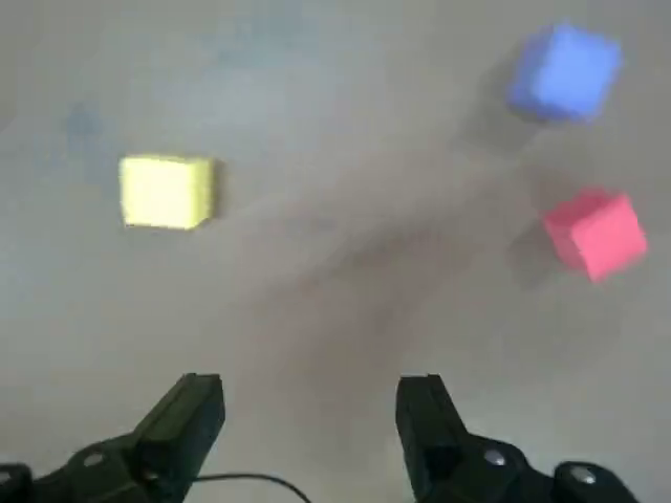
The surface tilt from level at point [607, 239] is 1°.
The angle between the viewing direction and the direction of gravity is 17°.
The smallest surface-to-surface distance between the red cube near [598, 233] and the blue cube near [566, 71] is 8.2 cm.
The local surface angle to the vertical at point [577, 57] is 89°.
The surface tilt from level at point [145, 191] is 2°.
